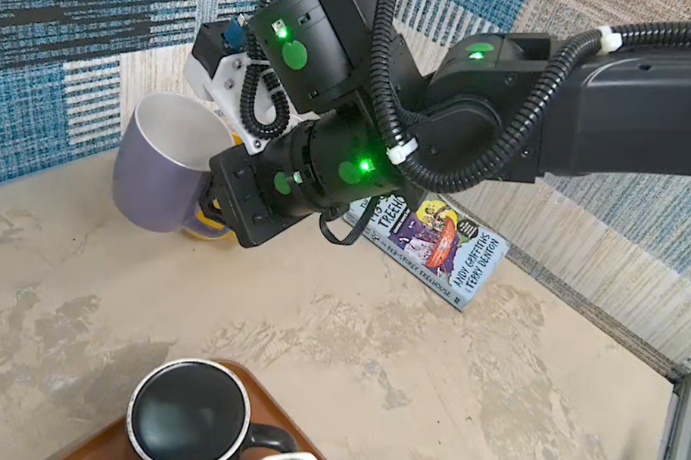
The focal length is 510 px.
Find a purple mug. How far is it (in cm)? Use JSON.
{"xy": [161, 174], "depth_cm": 40.5}
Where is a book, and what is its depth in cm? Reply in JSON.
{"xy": [440, 245], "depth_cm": 67.4}
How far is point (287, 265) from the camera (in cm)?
60.4
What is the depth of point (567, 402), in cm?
58.0
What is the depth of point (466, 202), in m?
0.82
